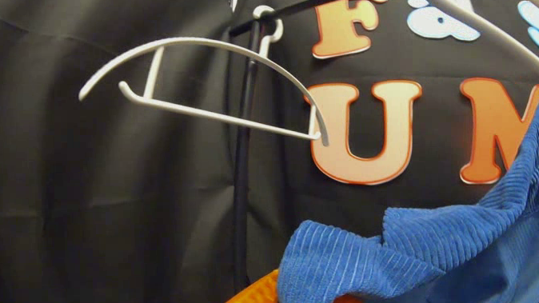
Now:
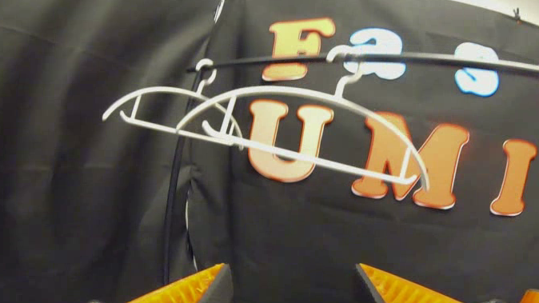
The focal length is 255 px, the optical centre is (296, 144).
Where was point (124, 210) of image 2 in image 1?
[157, 254]
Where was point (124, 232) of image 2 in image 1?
[163, 282]
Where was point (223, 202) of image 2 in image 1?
[287, 224]
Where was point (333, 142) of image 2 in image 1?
[427, 122]
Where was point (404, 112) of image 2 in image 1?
[496, 76]
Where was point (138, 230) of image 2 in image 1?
[182, 276]
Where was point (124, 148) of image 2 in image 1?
[142, 172]
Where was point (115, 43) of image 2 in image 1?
[113, 28]
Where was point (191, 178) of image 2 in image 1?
[236, 201]
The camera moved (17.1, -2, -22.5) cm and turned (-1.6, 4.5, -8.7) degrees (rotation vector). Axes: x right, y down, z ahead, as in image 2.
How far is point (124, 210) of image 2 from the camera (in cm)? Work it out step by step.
Match in image 1: (157, 254)
Lens distortion: too large to triangulate
Depth by eye ≈ 73.4 cm
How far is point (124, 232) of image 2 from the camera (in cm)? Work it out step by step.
Match in image 1: (163, 282)
Lens distortion: too large to triangulate
Depth by eye ≈ 72.2 cm
